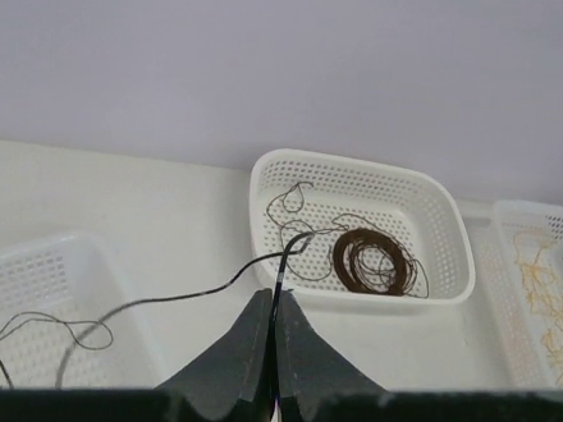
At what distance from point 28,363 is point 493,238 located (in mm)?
710

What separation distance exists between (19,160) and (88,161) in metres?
0.093

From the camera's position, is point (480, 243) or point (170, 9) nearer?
point (170, 9)

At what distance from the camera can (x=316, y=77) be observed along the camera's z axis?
679mm

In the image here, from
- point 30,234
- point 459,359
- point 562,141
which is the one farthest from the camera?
point 562,141

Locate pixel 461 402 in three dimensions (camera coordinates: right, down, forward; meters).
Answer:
(0.011, 0.012, 0.031)

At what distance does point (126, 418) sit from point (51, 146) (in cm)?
78.7

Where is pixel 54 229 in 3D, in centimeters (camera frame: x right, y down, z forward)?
(-30.6, 2.5, 67.0)

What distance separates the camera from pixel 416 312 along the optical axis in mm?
788

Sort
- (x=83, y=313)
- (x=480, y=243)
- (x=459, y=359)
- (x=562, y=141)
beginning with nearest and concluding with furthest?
1. (x=83, y=313)
2. (x=459, y=359)
3. (x=562, y=141)
4. (x=480, y=243)

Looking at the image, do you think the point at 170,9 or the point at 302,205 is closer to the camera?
the point at 170,9

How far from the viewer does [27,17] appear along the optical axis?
56.0cm

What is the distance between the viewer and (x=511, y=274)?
2.553ft

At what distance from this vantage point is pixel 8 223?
2.145 feet

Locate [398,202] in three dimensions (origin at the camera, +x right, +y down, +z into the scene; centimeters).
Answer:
(20.4, -1.4, 87.8)

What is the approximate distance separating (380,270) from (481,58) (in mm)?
342

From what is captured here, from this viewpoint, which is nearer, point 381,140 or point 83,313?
point 83,313

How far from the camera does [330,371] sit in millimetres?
83

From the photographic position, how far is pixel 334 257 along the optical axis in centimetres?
78.7

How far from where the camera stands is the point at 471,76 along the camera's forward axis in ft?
2.302

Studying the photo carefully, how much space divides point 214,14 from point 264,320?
53.4cm

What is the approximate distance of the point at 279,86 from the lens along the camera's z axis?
686 millimetres

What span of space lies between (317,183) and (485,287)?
340mm
